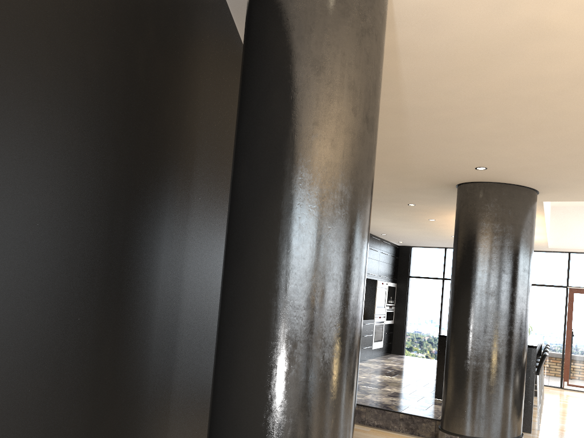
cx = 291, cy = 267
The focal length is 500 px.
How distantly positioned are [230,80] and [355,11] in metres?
0.81

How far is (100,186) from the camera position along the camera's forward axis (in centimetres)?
122

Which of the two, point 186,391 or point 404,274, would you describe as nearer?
point 186,391

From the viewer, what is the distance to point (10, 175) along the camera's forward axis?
0.89m

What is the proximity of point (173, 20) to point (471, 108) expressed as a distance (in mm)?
2194

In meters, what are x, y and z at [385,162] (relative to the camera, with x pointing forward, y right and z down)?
(4.63, 0.86, -0.96)

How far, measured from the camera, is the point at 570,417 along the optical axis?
733cm

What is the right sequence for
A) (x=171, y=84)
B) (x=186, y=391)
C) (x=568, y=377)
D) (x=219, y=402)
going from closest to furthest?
1. (x=171, y=84)
2. (x=219, y=402)
3. (x=186, y=391)
4. (x=568, y=377)

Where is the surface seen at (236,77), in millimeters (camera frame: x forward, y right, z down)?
(2507, -274, -943)

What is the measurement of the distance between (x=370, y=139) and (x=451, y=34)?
35.5 inches

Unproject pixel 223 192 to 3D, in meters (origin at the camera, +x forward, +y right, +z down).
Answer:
(2.42, -0.33, -0.36)

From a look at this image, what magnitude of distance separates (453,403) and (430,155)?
245 centimetres

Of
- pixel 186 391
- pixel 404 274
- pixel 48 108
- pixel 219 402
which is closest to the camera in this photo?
pixel 48 108

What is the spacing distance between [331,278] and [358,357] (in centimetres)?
35

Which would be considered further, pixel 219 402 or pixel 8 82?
pixel 219 402

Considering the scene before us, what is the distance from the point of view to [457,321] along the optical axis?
505 cm

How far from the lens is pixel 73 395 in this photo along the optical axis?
46.1 inches

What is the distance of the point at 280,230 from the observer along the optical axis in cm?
169

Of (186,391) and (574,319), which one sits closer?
(186,391)

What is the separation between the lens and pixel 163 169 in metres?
1.62

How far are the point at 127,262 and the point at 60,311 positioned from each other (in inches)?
13.3

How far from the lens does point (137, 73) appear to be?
4.49 ft

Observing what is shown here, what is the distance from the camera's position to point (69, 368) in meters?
1.15
